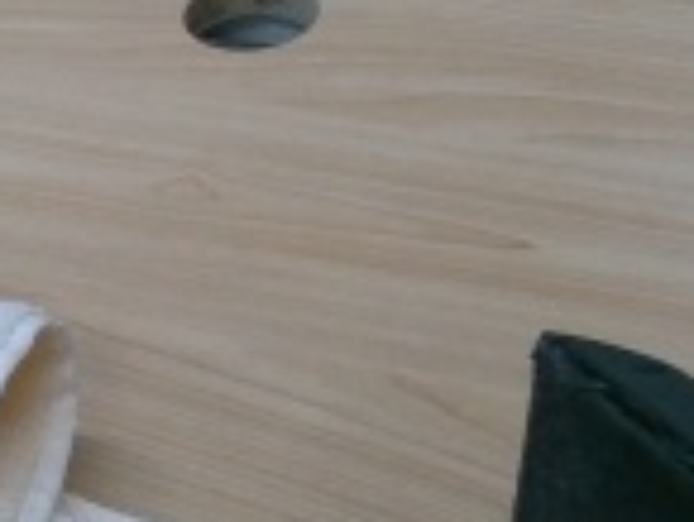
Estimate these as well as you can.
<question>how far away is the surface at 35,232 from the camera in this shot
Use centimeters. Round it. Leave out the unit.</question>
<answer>31</answer>
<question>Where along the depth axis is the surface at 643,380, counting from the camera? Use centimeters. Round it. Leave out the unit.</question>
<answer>9</answer>
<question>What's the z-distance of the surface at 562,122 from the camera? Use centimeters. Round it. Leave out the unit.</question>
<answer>34</answer>
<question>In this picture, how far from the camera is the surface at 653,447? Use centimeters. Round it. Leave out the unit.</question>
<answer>8</answer>
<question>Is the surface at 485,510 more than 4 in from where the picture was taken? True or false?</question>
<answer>True.</answer>
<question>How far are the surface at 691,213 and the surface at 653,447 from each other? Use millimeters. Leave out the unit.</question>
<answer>244</answer>
